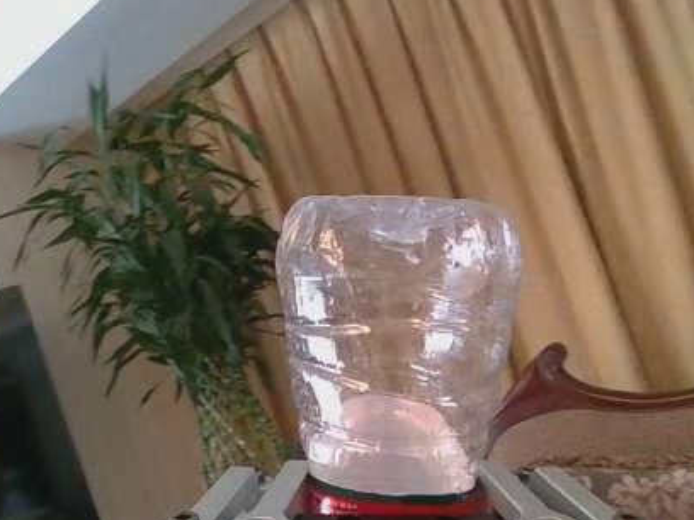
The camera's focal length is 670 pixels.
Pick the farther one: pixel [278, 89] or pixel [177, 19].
Pixel [278, 89].
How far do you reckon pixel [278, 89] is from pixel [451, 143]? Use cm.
77 cm.
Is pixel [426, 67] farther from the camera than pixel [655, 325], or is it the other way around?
Pixel [426, 67].
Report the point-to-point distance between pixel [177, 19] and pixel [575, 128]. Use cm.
137 cm.
